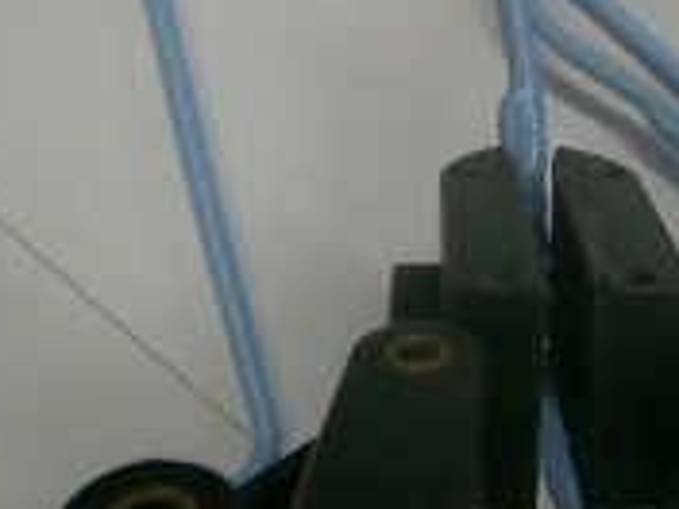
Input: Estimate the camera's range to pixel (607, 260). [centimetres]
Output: Depth: 7.8 centimetres.
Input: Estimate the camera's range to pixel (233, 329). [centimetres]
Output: Depth: 15.1 centimetres.
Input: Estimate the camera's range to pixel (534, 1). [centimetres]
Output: Depth: 16.1 centimetres.
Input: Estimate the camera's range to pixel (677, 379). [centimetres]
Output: Depth: 7.1 centimetres.
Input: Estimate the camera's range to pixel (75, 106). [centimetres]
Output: Depth: 16.7 centimetres.
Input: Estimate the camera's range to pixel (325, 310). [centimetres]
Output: Depth: 15.1 centimetres.
